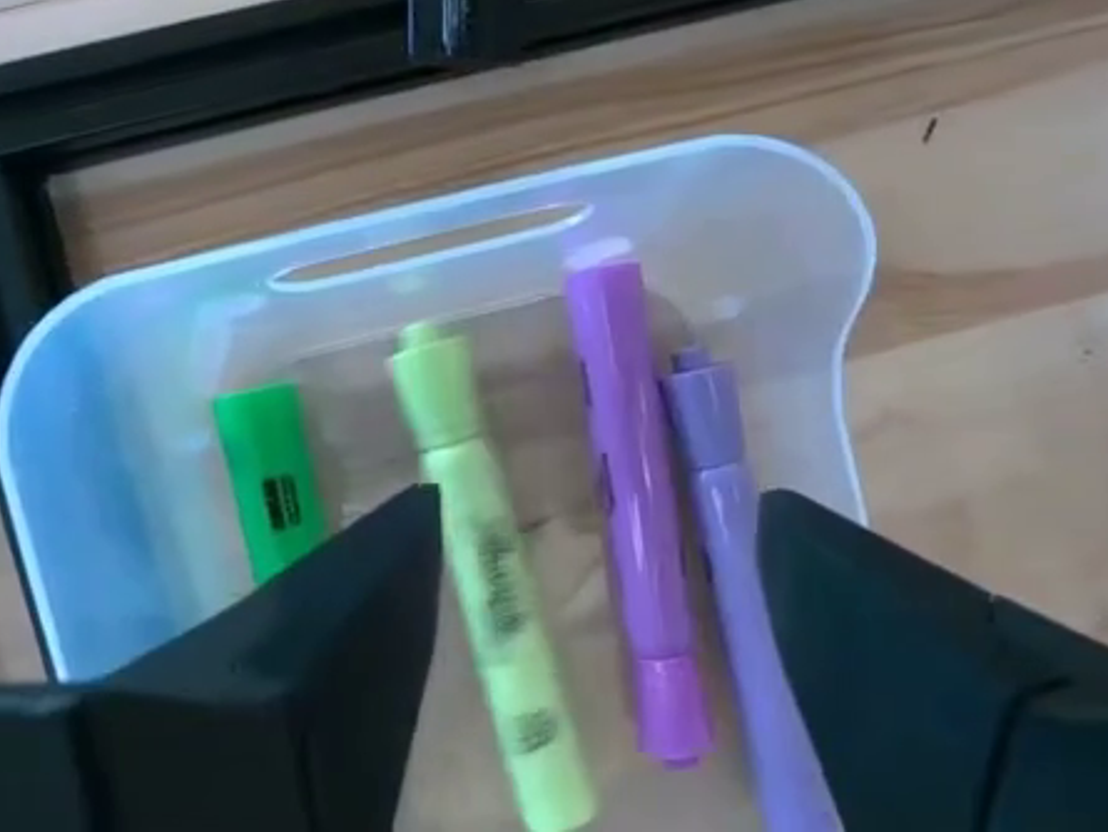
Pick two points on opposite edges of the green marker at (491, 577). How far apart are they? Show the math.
True size ≈ 1.7 cm
Edge pixels: (457, 587), (527, 567)
Size in the image = √((527 − 457)² + (587 − 567)²) = 73 px
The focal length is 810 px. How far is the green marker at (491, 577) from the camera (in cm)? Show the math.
Depth = focal length × true size / size in the image = 810 × 1.7 / 73 = 18.9 cm
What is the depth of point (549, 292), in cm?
20.3
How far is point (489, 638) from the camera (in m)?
0.188
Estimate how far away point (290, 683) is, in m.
0.057
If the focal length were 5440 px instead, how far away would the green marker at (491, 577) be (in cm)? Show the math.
Depth = focal length × true size / size in the image = 5440 × 1.7 / 73 = 126.7 cm
